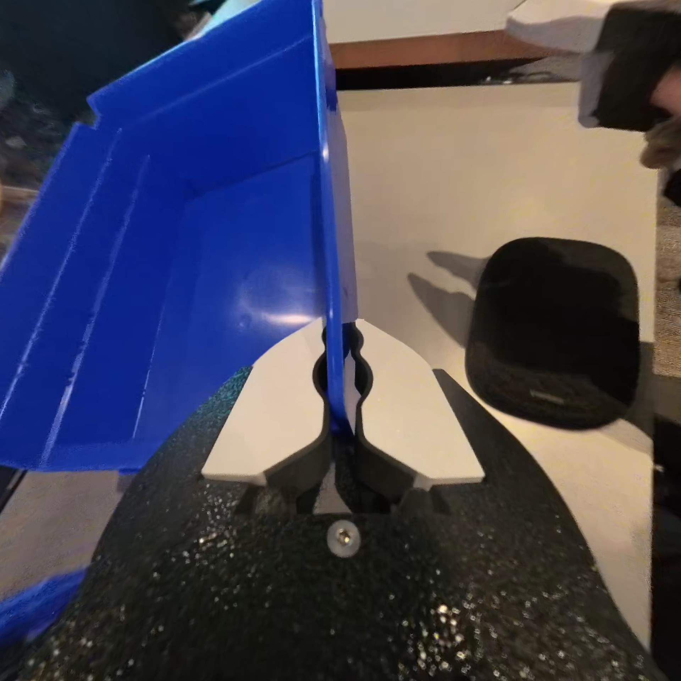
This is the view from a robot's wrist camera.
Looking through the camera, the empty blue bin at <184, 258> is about 0.282 meters away.
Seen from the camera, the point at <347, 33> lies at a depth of 0.444 meters.
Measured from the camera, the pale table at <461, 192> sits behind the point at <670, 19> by 0.250 meters.
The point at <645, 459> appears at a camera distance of 0.221 meters.
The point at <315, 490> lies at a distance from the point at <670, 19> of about 0.334 meters.
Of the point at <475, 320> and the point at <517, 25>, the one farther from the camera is the point at <475, 320>.
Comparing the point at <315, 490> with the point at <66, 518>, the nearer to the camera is the point at <315, 490>.
